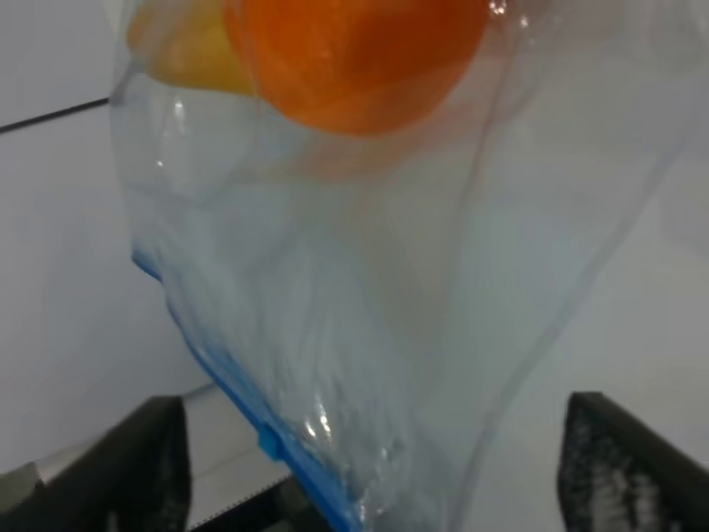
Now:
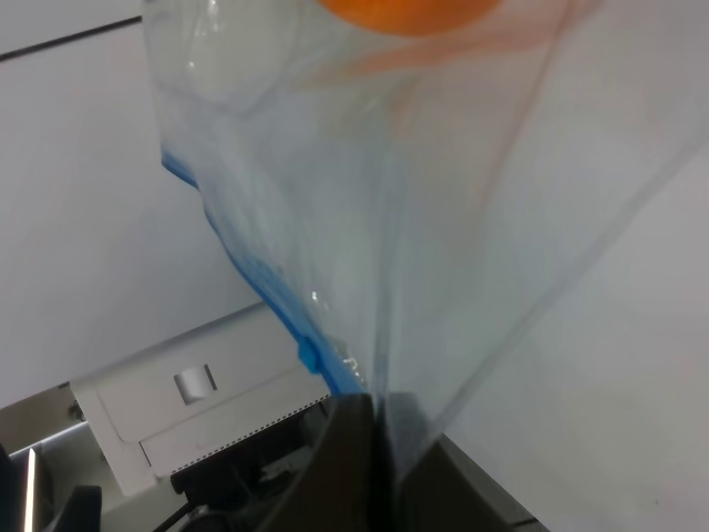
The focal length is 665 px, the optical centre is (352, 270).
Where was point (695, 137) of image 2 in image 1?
[619, 235]
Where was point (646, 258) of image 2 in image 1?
[586, 342]
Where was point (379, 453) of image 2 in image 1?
on the gripper
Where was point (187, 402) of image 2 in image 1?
hidden
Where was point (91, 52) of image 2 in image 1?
[61, 133]
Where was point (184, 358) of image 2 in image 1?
hidden
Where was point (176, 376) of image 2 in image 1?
hidden
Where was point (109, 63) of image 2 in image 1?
[79, 144]
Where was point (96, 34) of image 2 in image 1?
[67, 117]
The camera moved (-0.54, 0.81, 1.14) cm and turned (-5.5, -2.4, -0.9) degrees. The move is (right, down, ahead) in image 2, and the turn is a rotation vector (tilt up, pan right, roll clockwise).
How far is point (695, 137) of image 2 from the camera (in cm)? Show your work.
Same point in image 1: (619, 235)
Lens distortion: small
Without the rotation = (619, 235) rotated by (5.5, 2.4, 0.9) degrees = (656, 174)
Shift in x = 656 - 695 = -39 px
Pixels from centre = 656 - 352 = 304 px
Depth = (focal length * move right - pixels from centre * move ahead) / shift = (665 * (-0.54) - 304 * 1.14) / (-39) = (-359.1 - 346.56) / (-39) = -705.66 / (-39) = 18.1 cm
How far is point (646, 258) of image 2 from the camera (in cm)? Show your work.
Same point in image 1: (586, 342)
Lens distortion: small
Without the rotation = (586, 342) rotated by (5.5, 2.4, 0.9) degrees = (616, 282)
Shift in x = 616 - 646 = -30 px
Pixels from centre = 616 - 352 = 264 px
Depth = (focal length * move right - pixels from centre * move ahead) / shift = (665 * (-0.54) - 264 * 1.14) / (-30) = (-359.1 - 300.96) / (-30) = -660.06 / (-30) = 22.0 cm
